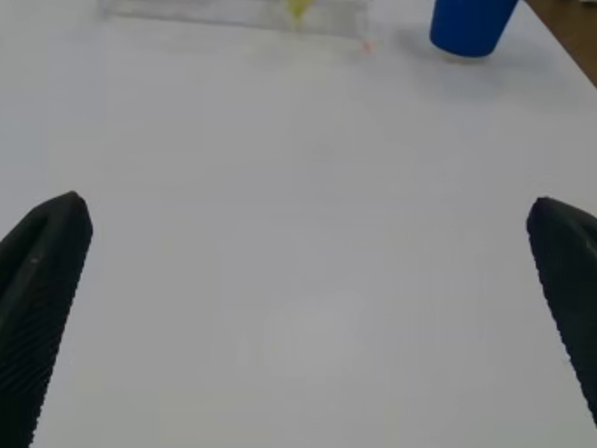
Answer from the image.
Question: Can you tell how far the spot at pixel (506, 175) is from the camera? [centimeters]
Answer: 38.8 cm.

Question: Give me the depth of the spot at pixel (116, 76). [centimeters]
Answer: Approximately 42.7 cm.

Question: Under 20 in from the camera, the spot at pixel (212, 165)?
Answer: Yes.

